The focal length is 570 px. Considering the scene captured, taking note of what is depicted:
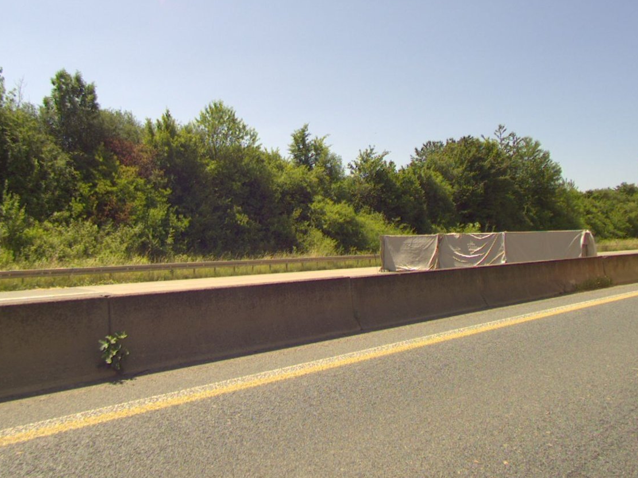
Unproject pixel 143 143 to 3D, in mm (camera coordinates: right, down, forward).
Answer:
(-11374, -5991, 35754)

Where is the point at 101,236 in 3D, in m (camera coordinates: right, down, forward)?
(-11.85, -0.10, 29.92)

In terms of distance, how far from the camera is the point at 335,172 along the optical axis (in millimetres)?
47246

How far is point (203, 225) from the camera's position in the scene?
3431 cm

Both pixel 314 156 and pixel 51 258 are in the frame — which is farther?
pixel 314 156

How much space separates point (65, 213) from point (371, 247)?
21863mm

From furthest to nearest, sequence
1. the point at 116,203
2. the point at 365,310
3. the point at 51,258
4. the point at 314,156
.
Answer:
the point at 314,156 → the point at 116,203 → the point at 51,258 → the point at 365,310

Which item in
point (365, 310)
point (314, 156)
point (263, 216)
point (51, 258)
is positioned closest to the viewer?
point (365, 310)

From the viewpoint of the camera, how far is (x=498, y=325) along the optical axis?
9208 millimetres

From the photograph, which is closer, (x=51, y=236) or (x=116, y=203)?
(x=51, y=236)

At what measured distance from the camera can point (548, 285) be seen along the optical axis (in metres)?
13.9

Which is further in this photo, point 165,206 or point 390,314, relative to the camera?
point 165,206

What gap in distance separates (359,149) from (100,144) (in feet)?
88.5

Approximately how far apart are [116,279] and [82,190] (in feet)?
26.9

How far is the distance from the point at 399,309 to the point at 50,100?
33923mm

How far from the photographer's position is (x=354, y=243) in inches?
1658

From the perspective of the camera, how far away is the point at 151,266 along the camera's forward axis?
2628 cm

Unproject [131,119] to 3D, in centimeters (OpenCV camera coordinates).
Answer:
(-1313, -810, 3854)

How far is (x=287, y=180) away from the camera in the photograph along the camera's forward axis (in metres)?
41.5

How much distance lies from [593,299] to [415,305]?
5.18 m

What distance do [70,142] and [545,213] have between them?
57.0m

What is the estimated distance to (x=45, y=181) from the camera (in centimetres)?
2978

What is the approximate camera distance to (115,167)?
33.0 meters
